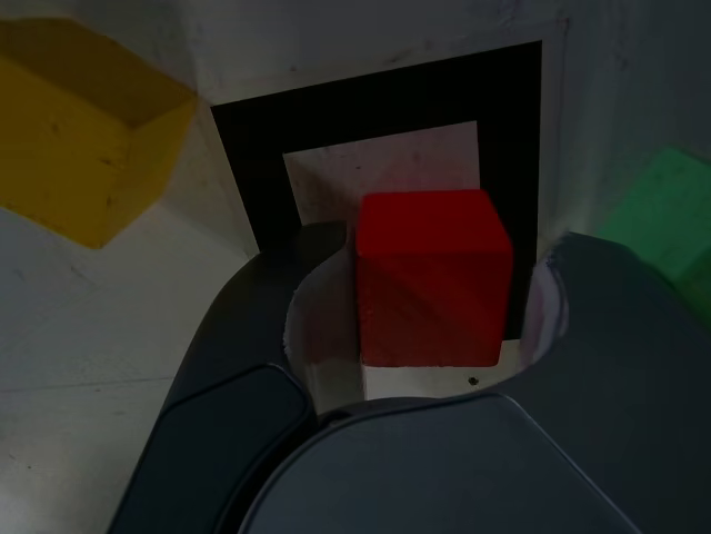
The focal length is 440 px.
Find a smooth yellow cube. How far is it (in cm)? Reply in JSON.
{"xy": [94, 122], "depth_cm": 9.8}
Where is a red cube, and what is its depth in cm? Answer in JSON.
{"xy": [436, 255], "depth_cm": 10.8}
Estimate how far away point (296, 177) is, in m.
0.143
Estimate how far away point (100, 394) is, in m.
0.209
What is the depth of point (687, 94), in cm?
12.1
